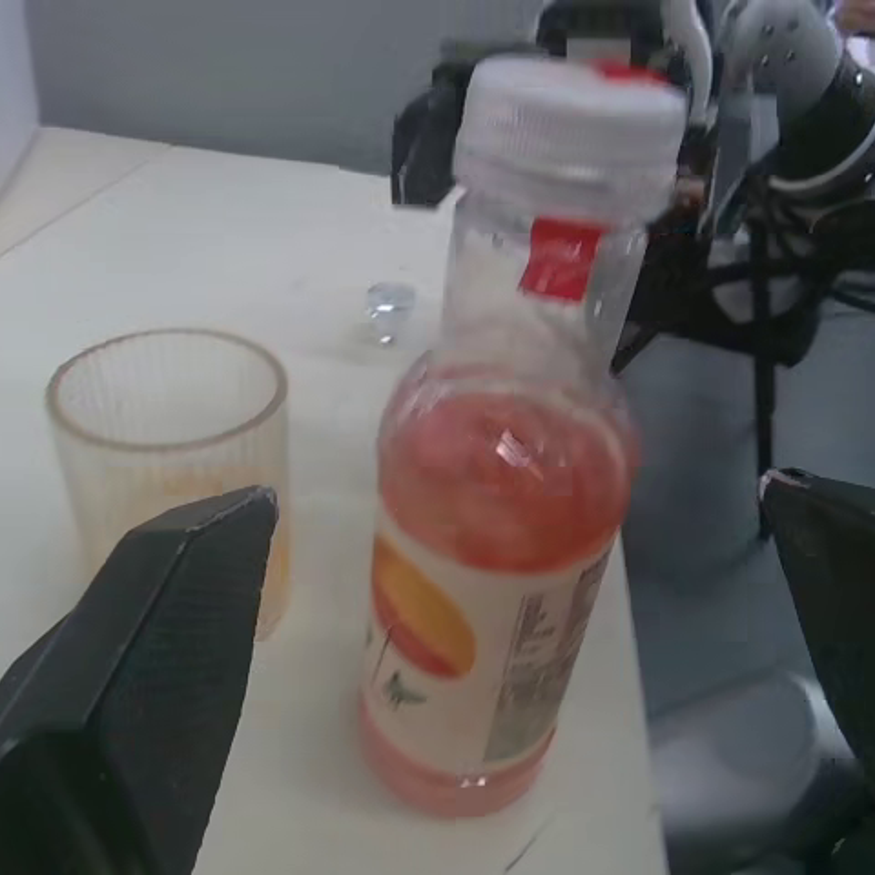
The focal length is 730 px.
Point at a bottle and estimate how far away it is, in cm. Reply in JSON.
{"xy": [505, 432], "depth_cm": 16.0}
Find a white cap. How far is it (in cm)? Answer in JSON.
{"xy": [575, 141], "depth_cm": 12.2}
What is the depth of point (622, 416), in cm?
17.3
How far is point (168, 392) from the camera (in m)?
0.240
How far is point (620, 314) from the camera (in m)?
0.155
